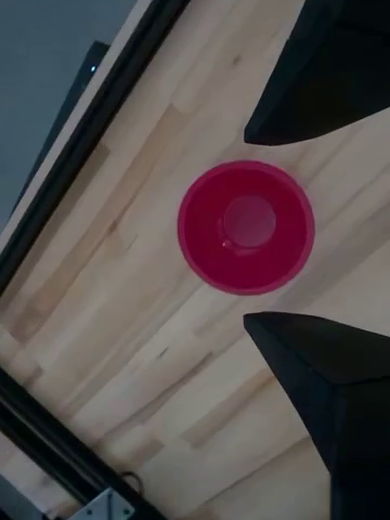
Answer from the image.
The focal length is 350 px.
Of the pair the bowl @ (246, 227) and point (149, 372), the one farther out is point (149, 372).
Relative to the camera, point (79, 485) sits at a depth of 50.1 centimetres.
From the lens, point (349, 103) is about 8.2 centimetres away.
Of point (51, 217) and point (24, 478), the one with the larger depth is point (24, 478).
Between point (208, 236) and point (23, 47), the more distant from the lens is point (23, 47).
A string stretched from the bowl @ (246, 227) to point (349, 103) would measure 26.4 centimetres.
